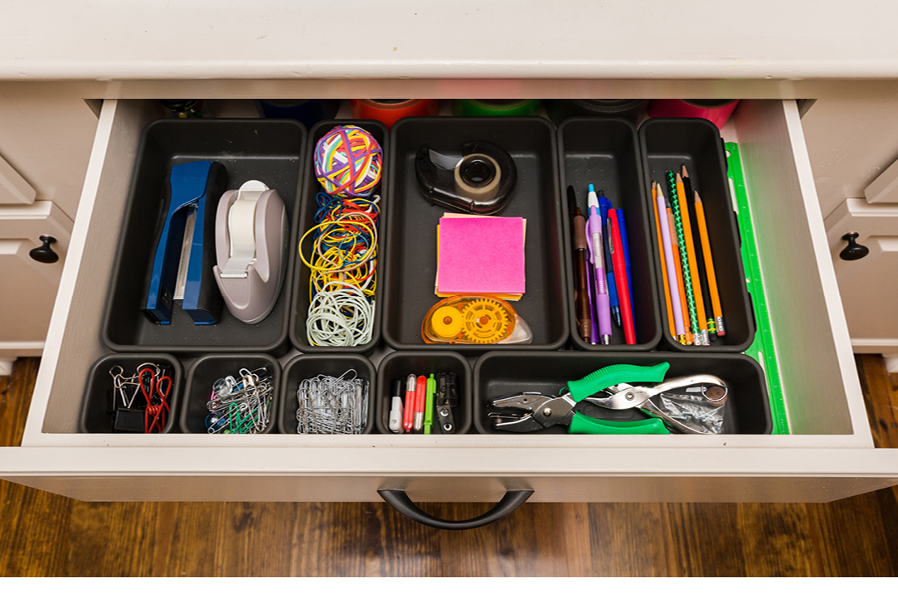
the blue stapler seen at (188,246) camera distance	24.5 in
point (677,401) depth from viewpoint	23.3 in
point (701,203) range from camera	25.4 in
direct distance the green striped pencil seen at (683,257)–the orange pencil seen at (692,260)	0.3 in
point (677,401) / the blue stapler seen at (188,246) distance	17.2 in
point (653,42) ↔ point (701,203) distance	6.6 in
